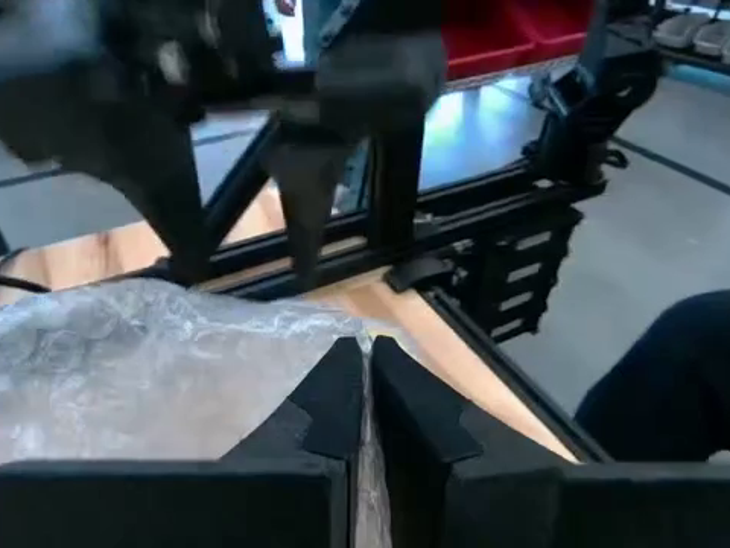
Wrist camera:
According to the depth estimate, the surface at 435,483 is 6.3cm from the camera.
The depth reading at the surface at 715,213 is 198.7cm.
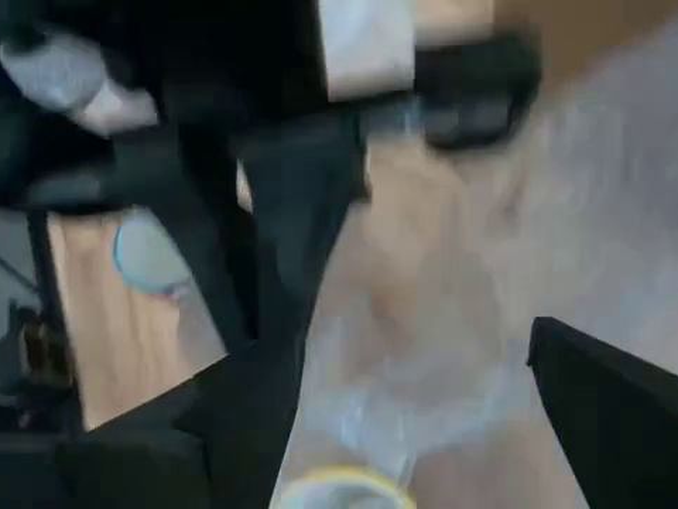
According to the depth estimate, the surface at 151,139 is 14.1cm from the camera.
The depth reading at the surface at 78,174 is 16.2cm.
